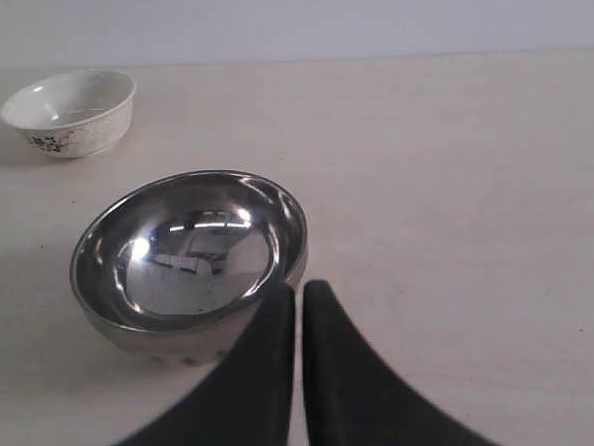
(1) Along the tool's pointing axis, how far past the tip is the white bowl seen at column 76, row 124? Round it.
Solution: Estimated 13 inches.
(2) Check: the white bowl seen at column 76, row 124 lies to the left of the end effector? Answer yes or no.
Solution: yes
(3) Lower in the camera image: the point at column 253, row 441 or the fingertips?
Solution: In the camera image, the point at column 253, row 441 appears lower than the fingertips.
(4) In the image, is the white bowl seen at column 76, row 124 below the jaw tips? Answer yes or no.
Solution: No.
